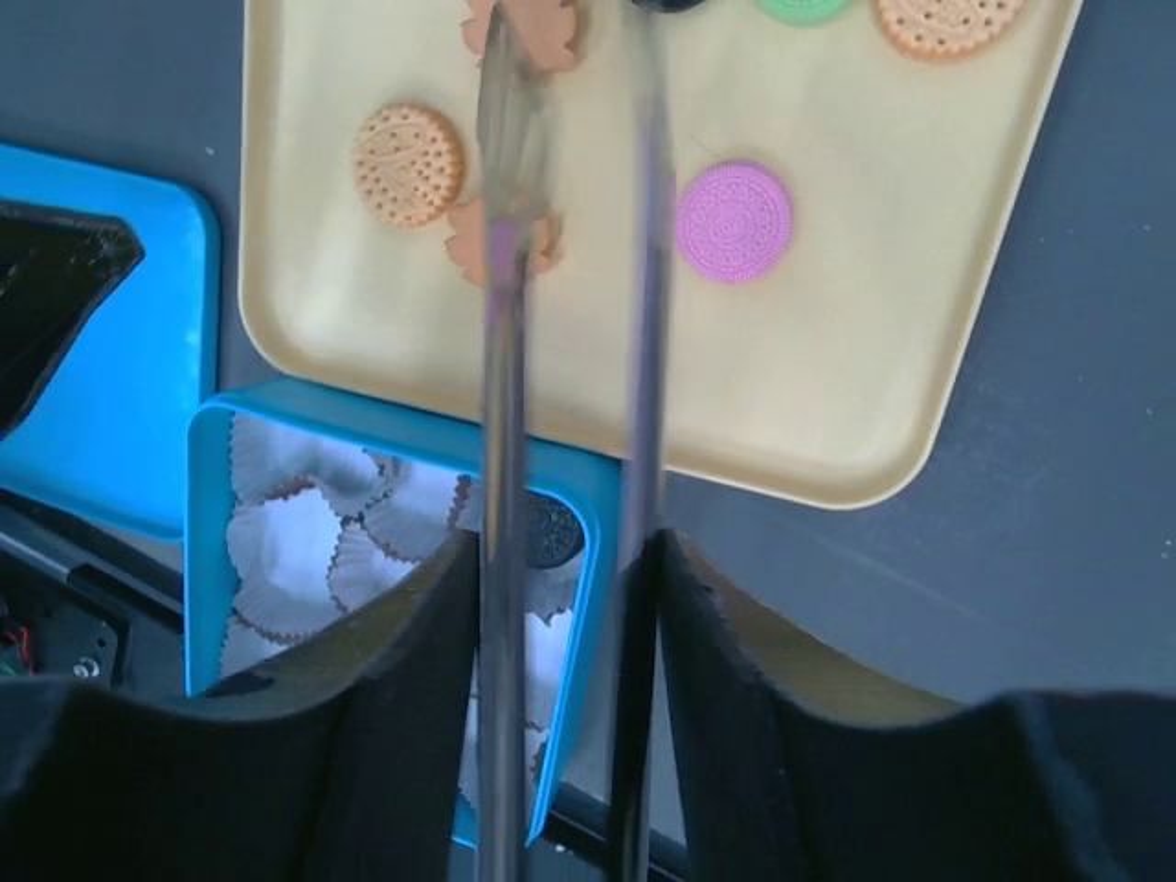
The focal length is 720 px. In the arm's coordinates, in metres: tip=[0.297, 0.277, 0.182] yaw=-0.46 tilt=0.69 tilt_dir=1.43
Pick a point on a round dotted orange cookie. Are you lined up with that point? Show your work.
Round dotted orange cookie: at (925, 28)
Spot straight below the gripper: (671, 411)
Offset right in the picture ≈ 0.082 m
Offset up in the picture ≈ 0.138 m
Picture right, in the arm's axes = (cos(yaw), sin(yaw)) = (cos(-0.46), sin(-0.46)) = (0.896, -0.444)
Picture up, in the arm's axes = (-sin(yaw), cos(yaw)) = (0.444, 0.896)
Move = offset right × picture right + offset up × picture up = 0.082 × (0.896, -0.444) + 0.138 × (0.444, 0.896) = (0.135, 0.087) m
Goal = tip + move = (0.297, 0.277) + (0.135, 0.087) = (0.432, 0.364) m
Distance to move = √(0.135² + 0.087²) = 0.161 m
Lined up (within 0.02 m)? 0.161 ≥ 0.02, so no
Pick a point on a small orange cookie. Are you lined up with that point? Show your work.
Small orange cookie: at (407, 157)
Spot straight below the gripper: (671, 411)
Offset right in the picture ≈ -0.111 m
Offset up in the picture ≈ 0.103 m
Picture right, in the arm's axes = (cos(yaw), sin(yaw)) = (cos(-0.46), sin(-0.46)) = (0.896, -0.444)
Picture up, in the arm's axes = (-sin(yaw), cos(yaw)) = (0.444, 0.896)
Move = offset right × picture right + offset up × picture up = -0.111 × (0.896, -0.444) + 0.103 × (0.444, 0.896) = (-0.054, 0.142) m
Goal = tip + move = (0.297, 0.277) + (-0.054, 0.142) = (0.243, 0.419) m
Distance to move = √((-0.054)² + 0.142²) = 0.152 m
Lined up (within 0.02 m)? 0.152 ≥ 0.02, so no
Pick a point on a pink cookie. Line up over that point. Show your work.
Pink cookie: at (732, 210)
Spot straight below the gripper: (671, 411)
Offset right in the picture ≈ 0.021 m
Offset up in the picture ≈ 0.081 m
Picture right, in the arm's axes = (cos(yaw), sin(yaw)) = (cos(-0.46), sin(-0.46)) = (0.896, -0.444)
Picture up, in the arm's axes = (-sin(yaw), cos(yaw)) = (0.444, 0.896)
Move = offset right × picture right + offset up × picture up = 0.021 × (0.896, -0.444) + 0.081 × (0.444, 0.896) = (0.055, 0.063) m
Goal = tip + move = (0.297, 0.277) + (0.055, 0.063) = (0.352, 0.340) m
Distance to move = √(0.055² + 0.063²) = 0.084 m
Lined up before moving (within 0.02 m)? 0.084 ≥ 0.02, so no
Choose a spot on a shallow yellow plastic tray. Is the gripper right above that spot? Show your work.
Shallow yellow plastic tray: at (814, 372)
Spot straight below the gripper: (671, 411)
Offset right in the picture ≈ 0.056 m
Offset up in the picture ≈ 0.019 m
Picture right, in the arm's axes = (cos(yaw), sin(yaw)) = (cos(-0.46), sin(-0.46)) = (0.896, -0.444)
Picture up, in the arm's axes = (-sin(yaw), cos(yaw)) = (0.444, 0.896)
Move = offset right × picture right + offset up × picture up = 0.056 × (0.896, -0.444) + 0.019 × (0.444, 0.896) = (0.059, -0.008) m
Goal = tip + move = (0.297, 0.277) + (0.059, -0.008) = (0.356, 0.269) m
Distance to move = √(0.059² + (-0.008)²) = 0.060 m
Lined up (within 0.02 m)? 0.060 ≥ 0.02, so no
